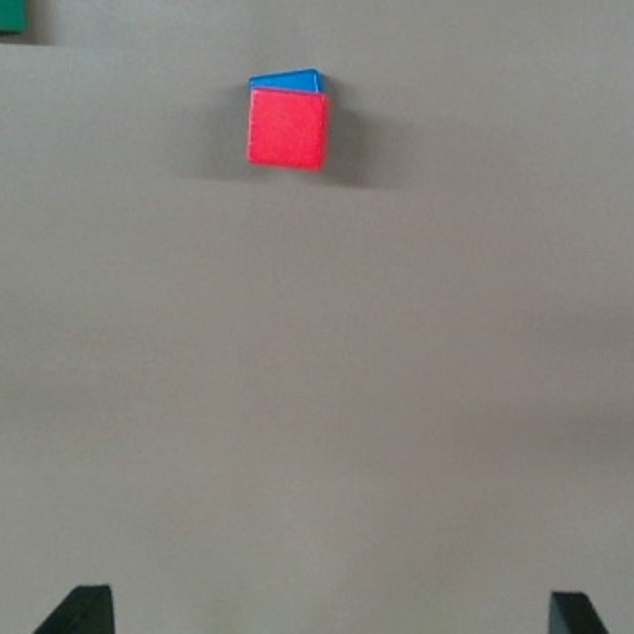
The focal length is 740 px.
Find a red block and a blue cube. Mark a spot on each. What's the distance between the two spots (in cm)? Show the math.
Red block: at (288, 127), depth ≈ 49.4 cm
Blue cube: at (288, 81), depth ≈ 52.7 cm
Offset in the image plane ≈ 4.3 cm
Depth offset = 52.7 - 49.4 = 3.3 cm
Straight-line distance = √(offset in the image plane² + depth offset²) = √(4.3² + 3.3²) = 5.4 cm
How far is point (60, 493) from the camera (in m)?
0.675
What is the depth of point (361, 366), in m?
0.639
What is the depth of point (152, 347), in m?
0.634
